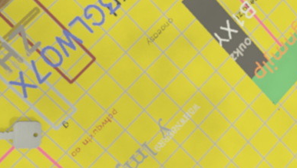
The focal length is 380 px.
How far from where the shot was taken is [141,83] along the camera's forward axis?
1.216ft

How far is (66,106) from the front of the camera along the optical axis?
13.98 inches

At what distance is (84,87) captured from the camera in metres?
0.357

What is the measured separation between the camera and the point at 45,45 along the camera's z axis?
13.51 inches
